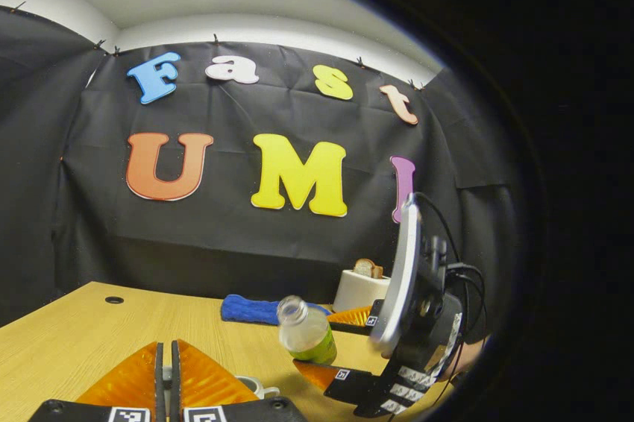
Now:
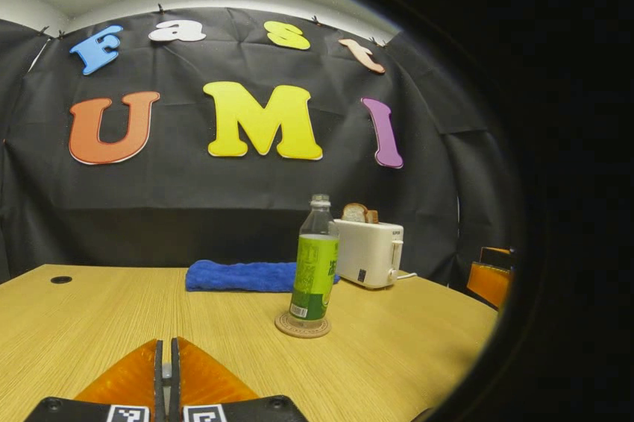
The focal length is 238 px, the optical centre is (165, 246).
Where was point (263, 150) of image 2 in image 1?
[297, 205]
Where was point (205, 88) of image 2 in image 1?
[255, 139]
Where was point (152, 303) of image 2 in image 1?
[197, 330]
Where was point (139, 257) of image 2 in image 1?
[180, 286]
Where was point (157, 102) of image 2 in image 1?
[211, 146]
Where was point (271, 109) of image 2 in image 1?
[310, 167]
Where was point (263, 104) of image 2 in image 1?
[303, 161]
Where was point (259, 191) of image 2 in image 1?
[289, 241]
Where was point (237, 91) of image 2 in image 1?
[283, 145]
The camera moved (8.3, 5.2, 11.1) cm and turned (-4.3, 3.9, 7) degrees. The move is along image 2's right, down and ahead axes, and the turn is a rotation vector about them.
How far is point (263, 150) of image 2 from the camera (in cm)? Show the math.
Same point in image 1: (297, 205)
Lens distortion: too large to triangulate
Depth by eye ≈ 56.9 cm
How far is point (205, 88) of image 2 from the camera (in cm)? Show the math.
Same point in image 1: (255, 139)
Lens distortion: too large to triangulate
Depth by eye ≈ 58.2 cm
